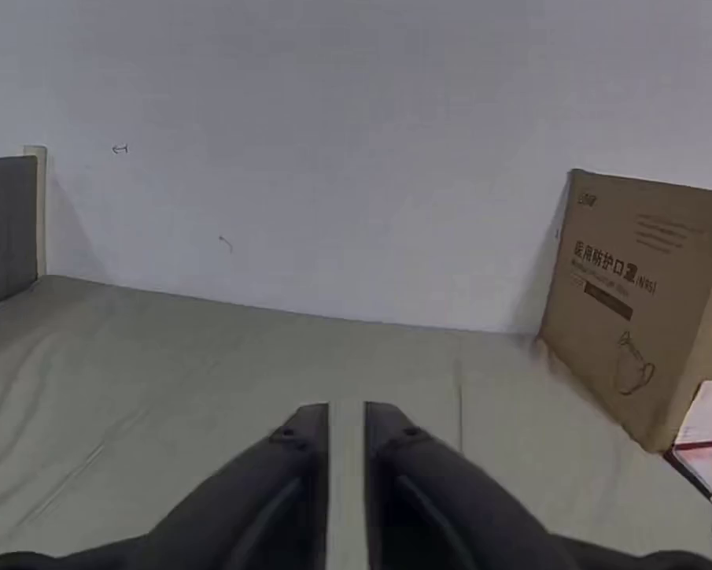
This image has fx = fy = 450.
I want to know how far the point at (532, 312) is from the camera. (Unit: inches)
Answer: 48.9 in.
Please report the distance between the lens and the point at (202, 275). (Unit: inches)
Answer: 46.3 in.
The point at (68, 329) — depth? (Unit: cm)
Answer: 85.0 cm.
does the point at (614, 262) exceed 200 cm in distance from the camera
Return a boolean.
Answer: False
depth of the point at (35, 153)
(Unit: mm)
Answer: 1010 mm.
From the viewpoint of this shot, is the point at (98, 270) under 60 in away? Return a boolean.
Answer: True
